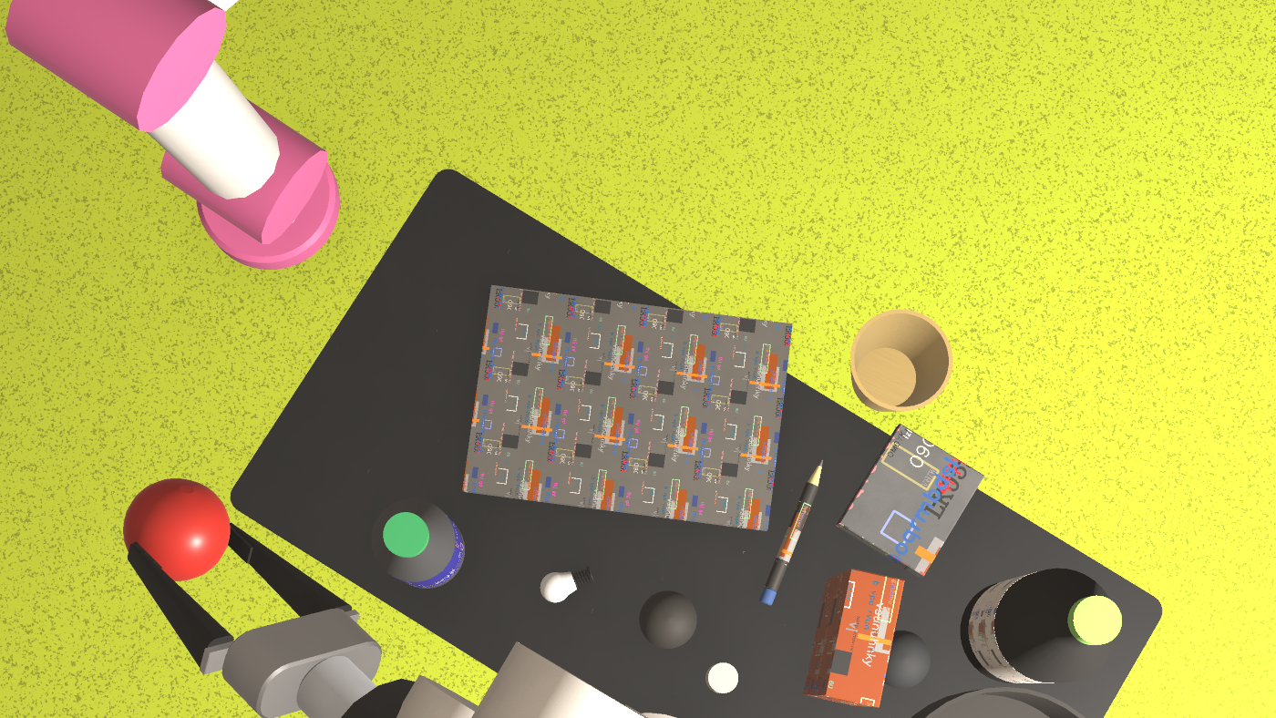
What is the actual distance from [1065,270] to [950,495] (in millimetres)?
203

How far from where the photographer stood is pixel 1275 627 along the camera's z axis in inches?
65.67

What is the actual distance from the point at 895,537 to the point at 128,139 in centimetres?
66.0

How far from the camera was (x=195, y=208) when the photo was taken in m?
1.705

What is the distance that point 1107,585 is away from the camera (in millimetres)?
1669

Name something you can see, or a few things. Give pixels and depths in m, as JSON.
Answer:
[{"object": "ball", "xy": [907, 661], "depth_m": 1.616}, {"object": "pen", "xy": [791, 538], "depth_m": 1.661}]

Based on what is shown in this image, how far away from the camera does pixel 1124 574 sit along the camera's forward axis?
167.3 centimetres

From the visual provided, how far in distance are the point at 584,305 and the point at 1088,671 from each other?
18.51 inches

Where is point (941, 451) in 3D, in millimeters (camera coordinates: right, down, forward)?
(227, 69, 1655)

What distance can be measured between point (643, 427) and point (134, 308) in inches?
15.71

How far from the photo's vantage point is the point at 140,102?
3.863ft

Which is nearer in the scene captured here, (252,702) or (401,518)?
(252,702)

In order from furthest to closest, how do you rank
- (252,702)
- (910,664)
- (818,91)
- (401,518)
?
(818,91) > (910,664) > (401,518) > (252,702)

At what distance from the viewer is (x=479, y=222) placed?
170.4cm

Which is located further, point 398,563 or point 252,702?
point 398,563

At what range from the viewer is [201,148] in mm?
1385

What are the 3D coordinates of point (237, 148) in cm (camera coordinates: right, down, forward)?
(-25.8, -13.5, 143.2)

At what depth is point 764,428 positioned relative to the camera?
1.669m
